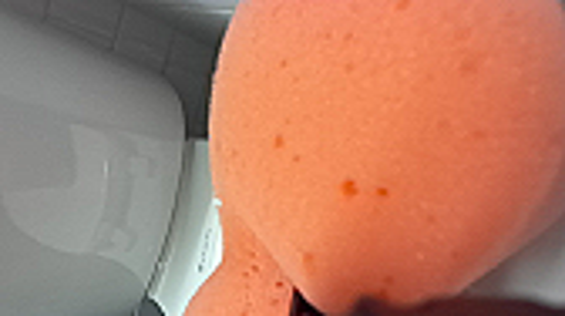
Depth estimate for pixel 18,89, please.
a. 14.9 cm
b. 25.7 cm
b
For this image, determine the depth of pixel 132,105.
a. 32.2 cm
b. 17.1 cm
a
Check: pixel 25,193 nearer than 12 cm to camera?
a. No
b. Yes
a
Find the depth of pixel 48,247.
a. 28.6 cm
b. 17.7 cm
a
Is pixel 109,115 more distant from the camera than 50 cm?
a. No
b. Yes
a
